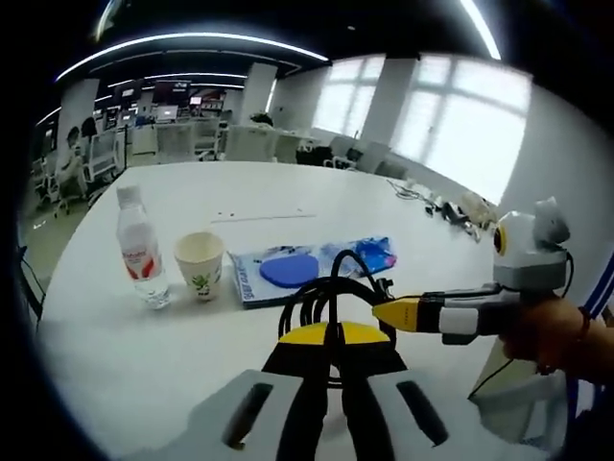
Q: What's the as-the-crow-flies distance from the paper cup at <199, 252> to the blue disc at <291, 271>?
A: 160 mm
Q: Length of the blue disc at <291, 271> (longest side)?
A: 102 mm
Q: what depth is the blue disc at <291, 271> at
A: 347 mm
